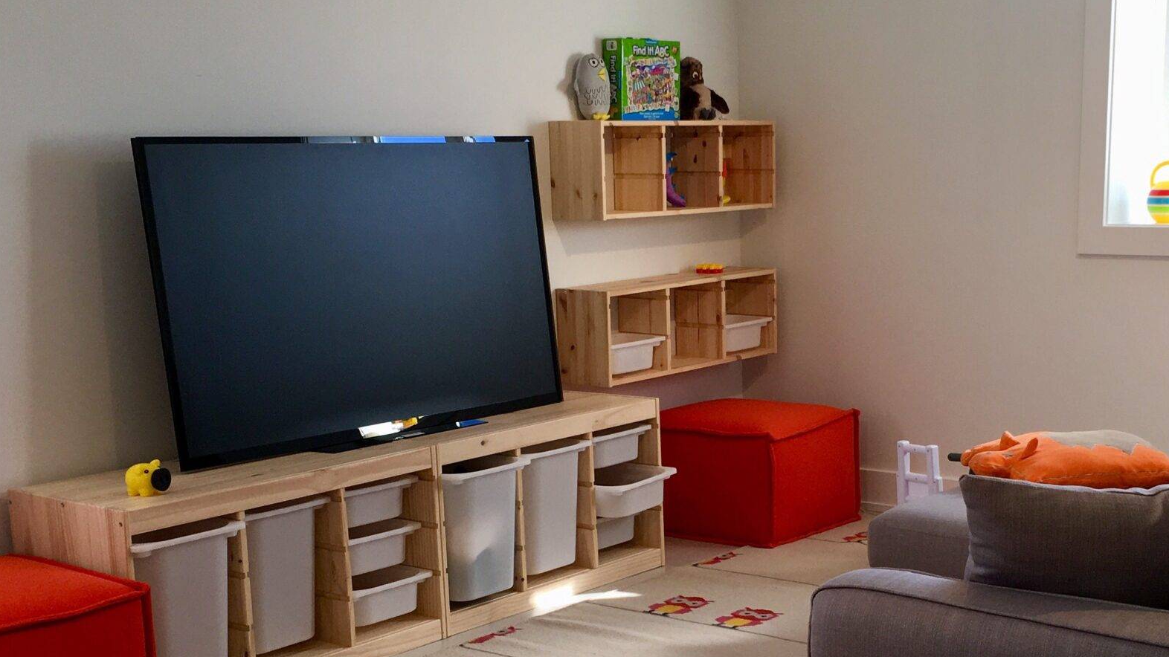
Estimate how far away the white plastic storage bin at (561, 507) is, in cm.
437.1
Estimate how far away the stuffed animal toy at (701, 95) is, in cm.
516.4
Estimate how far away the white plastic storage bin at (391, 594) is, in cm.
395.7
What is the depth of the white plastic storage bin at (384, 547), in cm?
391.2
